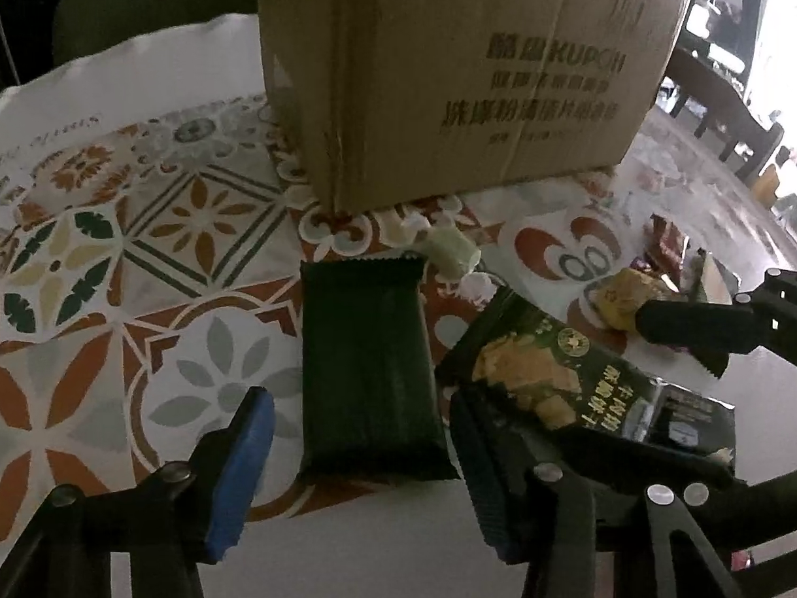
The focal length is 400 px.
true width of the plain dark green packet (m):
0.046
